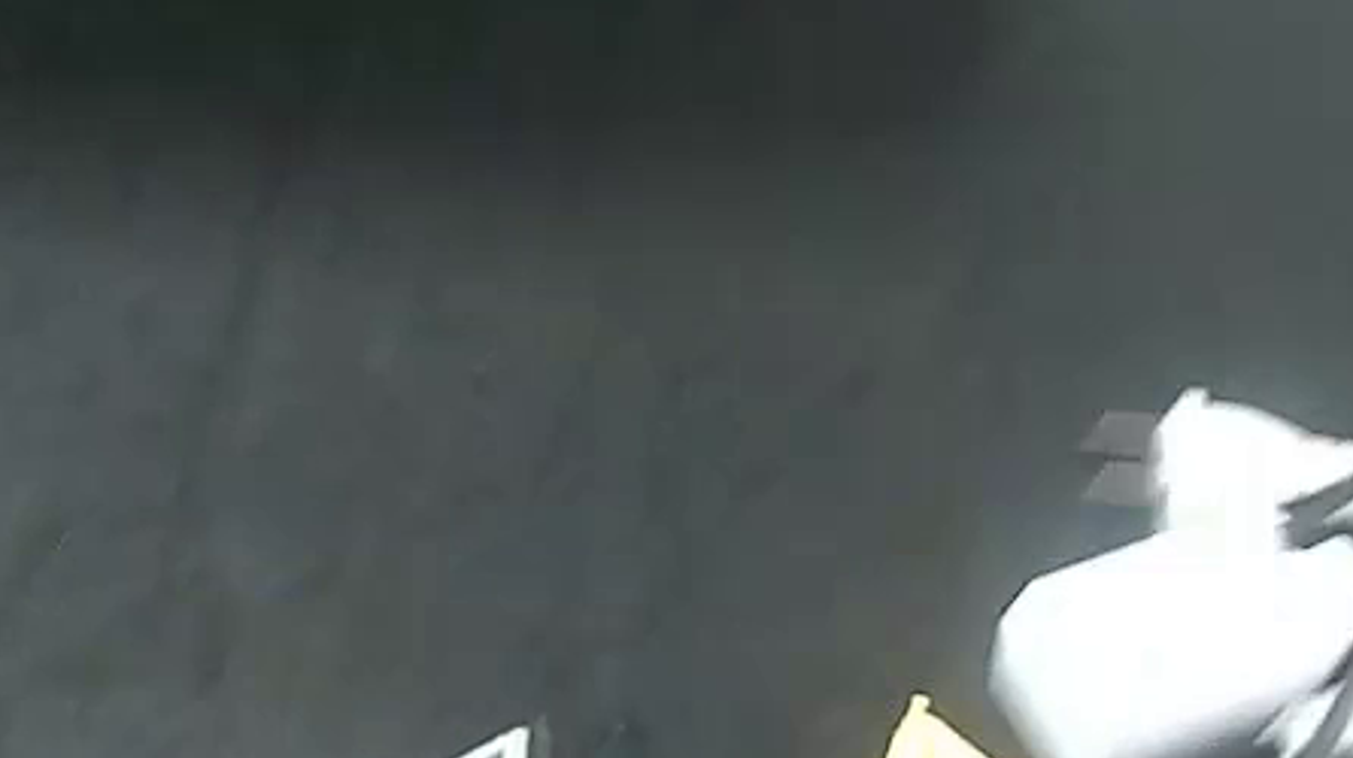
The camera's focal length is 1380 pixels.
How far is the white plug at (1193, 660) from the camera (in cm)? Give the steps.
True size ≈ 3.6 cm
Endpoints: (1150, 537), (1223, 743)
Size in pixels = sqrt((1223 - 1150)^2 + (743 - 537)^2) = 219 px
Depth = focal length * true size / size in pixels = 1380 * 3.6 / 219 = 22.7 cm
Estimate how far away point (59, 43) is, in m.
0.330
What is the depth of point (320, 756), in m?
0.228
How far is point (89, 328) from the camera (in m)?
0.278
